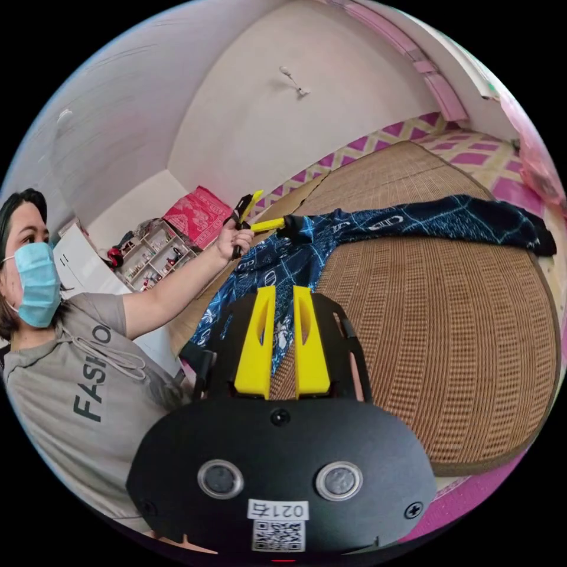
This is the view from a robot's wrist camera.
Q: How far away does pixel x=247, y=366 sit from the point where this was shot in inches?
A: 3
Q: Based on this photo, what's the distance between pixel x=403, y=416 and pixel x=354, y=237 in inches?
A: 15
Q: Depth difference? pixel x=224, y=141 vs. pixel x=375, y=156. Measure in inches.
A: 28
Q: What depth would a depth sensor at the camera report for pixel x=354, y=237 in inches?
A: 16
